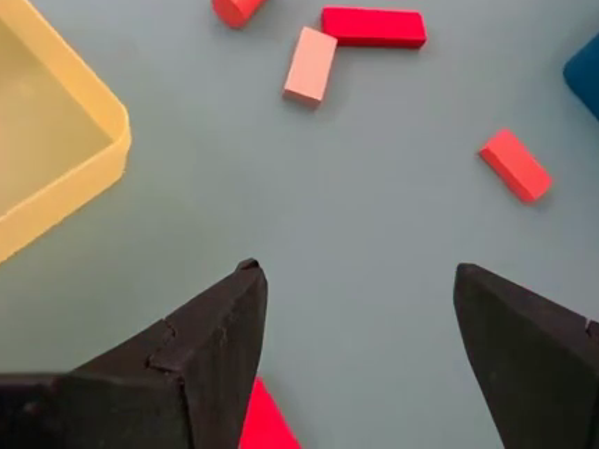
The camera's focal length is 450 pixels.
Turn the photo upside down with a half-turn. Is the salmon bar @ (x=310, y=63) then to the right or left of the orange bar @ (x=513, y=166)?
Right

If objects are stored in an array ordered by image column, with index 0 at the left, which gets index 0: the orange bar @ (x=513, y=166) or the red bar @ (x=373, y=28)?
The red bar

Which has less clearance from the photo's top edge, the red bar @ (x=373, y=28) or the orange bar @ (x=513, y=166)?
The red bar

